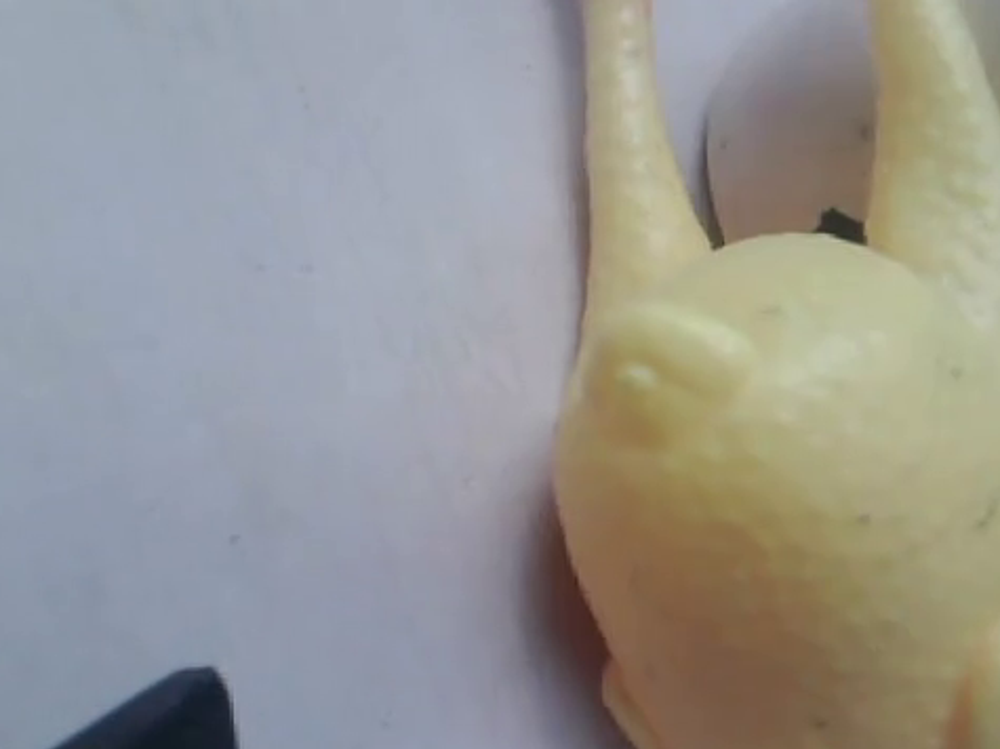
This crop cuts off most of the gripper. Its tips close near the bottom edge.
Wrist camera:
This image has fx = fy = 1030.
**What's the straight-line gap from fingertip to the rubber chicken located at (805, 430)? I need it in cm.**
5.0 centimeters

